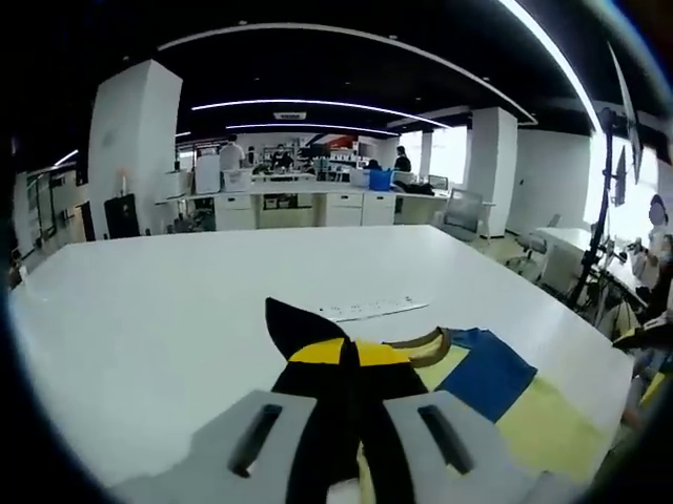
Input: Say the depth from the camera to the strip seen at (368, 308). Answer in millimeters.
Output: Its depth is about 452 millimeters.
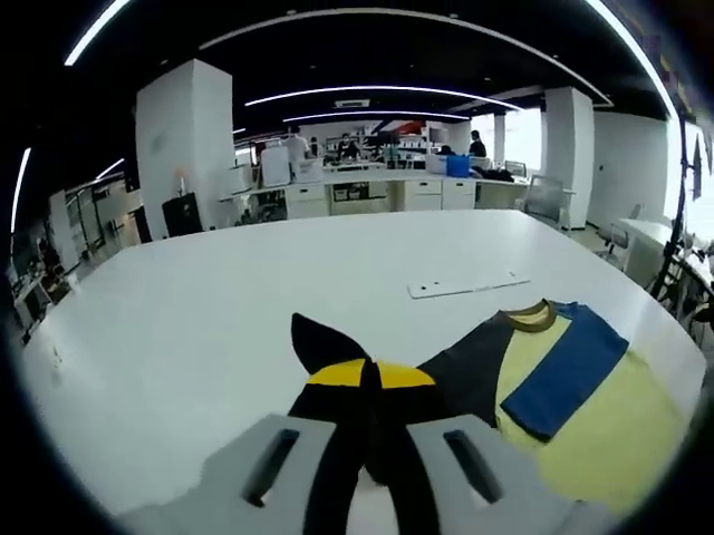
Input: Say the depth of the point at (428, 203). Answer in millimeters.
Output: Its depth is about 2276 millimeters.
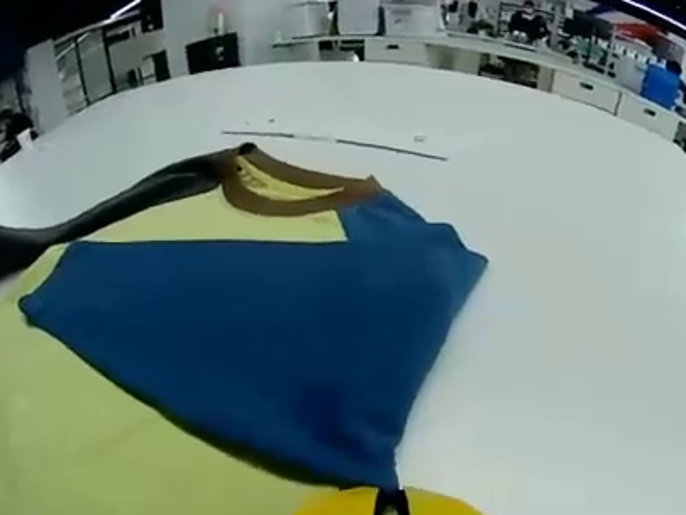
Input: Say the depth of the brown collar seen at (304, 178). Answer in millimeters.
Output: Its depth is about 290 millimeters.
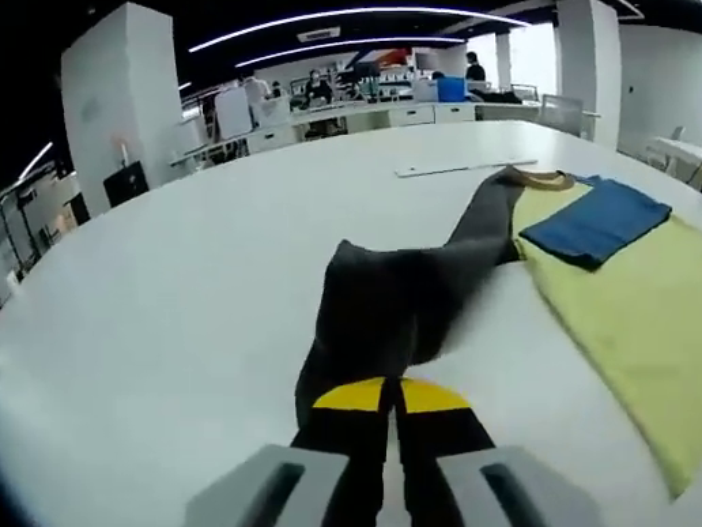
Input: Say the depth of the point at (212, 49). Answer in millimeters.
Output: Its depth is about 3973 millimeters.
